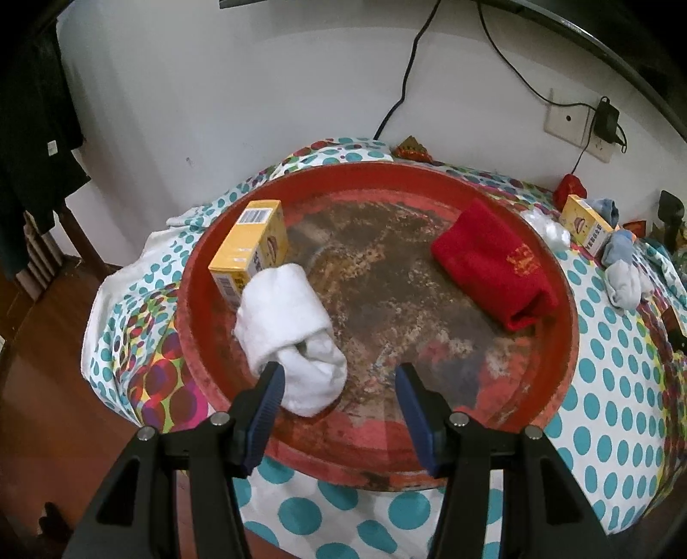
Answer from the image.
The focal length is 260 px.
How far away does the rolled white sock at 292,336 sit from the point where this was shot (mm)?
133
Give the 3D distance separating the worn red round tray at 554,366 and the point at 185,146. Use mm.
740
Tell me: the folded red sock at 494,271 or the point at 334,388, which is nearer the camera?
point at 334,388
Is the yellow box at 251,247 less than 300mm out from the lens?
yes
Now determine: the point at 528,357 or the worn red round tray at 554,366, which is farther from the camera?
point at 528,357
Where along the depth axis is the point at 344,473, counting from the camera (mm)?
95
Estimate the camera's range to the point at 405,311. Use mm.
197
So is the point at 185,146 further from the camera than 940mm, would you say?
no
